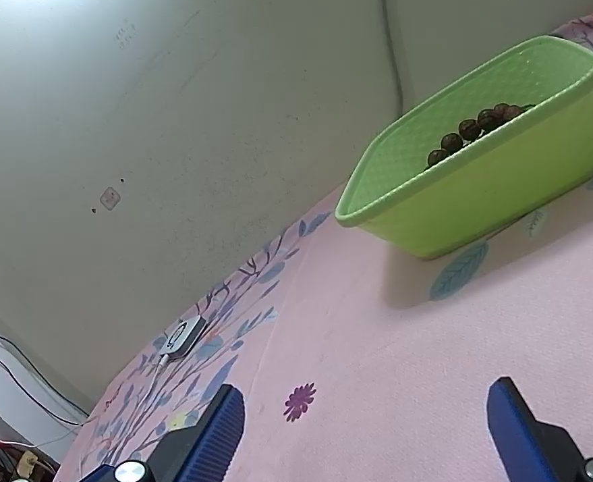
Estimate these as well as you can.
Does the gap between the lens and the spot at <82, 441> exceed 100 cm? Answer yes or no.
No
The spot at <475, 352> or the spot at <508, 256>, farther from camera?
spot at <508, 256>
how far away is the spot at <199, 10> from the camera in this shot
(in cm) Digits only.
41.7
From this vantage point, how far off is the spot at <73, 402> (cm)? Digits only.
82.2
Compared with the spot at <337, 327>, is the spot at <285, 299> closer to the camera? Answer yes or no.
No
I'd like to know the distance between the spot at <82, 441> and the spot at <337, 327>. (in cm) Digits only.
61.8
